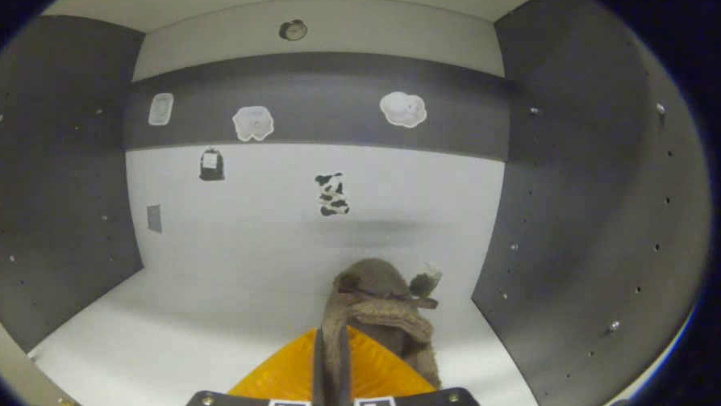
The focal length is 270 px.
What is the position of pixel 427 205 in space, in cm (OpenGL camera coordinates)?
(7.4, -0.2, -27.9)

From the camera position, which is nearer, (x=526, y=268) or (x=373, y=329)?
(x=373, y=329)

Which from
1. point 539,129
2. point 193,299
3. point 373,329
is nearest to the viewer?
point 373,329

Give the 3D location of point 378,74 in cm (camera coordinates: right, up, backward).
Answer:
(2.3, 15.1, -24.0)

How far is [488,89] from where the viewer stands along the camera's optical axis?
24.7 cm

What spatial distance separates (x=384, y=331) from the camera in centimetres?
14.4

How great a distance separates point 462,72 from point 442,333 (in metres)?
0.330

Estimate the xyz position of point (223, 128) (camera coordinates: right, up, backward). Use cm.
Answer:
(-14.6, 9.6, -24.5)

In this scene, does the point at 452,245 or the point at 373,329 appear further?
the point at 452,245

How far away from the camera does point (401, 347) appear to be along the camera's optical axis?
0.142 meters

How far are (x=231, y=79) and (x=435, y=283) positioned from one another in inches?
14.47

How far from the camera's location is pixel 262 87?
23.7 cm

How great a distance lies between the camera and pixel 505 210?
270mm

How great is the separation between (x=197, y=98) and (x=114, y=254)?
0.853ft

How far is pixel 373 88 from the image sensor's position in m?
0.244

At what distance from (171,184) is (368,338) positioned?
0.963 feet

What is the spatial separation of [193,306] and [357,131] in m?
0.297

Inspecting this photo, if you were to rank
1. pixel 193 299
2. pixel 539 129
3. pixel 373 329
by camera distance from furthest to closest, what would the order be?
pixel 193 299 > pixel 539 129 > pixel 373 329

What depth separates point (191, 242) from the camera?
0.277m

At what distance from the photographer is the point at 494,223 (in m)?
0.290

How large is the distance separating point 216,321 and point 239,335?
0.036 meters

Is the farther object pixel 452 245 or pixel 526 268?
pixel 452 245

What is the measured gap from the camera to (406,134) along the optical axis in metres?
0.258
